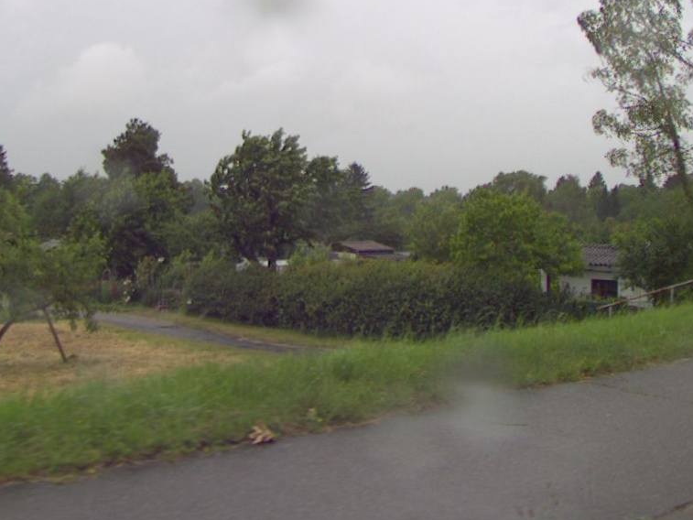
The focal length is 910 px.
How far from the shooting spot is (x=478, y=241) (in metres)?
24.0

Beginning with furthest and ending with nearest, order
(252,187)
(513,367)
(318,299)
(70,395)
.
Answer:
(252,187) > (318,299) > (70,395) > (513,367)

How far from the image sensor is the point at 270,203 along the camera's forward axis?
1235 inches

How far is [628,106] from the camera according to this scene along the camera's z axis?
113 ft

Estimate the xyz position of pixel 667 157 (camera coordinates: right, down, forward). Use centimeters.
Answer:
(1072, -337, 3221)

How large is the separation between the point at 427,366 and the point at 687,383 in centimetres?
239

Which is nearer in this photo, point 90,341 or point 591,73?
point 90,341

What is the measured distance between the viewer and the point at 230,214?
33.6 m

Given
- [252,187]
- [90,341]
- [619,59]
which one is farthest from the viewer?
[252,187]

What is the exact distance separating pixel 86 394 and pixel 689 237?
2010 cm

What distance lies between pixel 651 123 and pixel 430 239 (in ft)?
28.0

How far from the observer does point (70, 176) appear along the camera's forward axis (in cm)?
7686

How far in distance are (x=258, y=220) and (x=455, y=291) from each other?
10802 millimetres

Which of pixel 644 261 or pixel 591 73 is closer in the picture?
pixel 644 261

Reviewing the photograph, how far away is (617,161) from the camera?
3348 cm

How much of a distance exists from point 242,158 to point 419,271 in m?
11.0

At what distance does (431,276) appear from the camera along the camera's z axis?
24.1 m

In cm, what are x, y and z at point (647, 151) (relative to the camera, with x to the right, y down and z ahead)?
(1068, -377, 3415)

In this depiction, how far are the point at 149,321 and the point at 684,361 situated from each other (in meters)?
23.4

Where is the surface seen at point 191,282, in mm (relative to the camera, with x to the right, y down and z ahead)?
(-5625, 781, 32416)

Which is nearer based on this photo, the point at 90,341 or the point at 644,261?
the point at 90,341

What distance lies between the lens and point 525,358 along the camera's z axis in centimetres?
846

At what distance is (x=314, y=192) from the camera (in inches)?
1211
